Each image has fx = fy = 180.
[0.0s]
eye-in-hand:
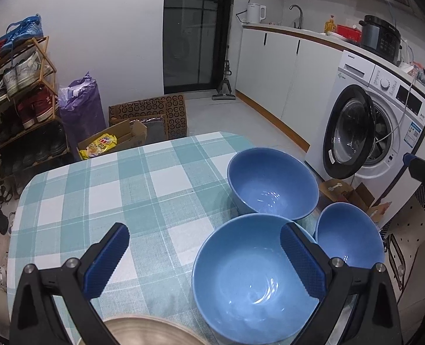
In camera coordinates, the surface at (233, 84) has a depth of 73.9 inches.
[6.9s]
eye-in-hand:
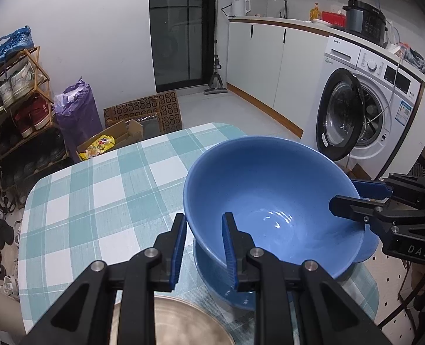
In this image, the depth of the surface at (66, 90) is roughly 24.5 inches.
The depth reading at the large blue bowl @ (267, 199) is 8.4 inches.
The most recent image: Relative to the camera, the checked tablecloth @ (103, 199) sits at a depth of 13.3 inches.
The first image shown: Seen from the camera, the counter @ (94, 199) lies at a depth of 12.5 inches.
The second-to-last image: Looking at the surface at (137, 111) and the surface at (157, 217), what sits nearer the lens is the surface at (157, 217).
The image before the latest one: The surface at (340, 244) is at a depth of 10.5 inches.
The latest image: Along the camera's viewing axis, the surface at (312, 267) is 2.5 inches out.
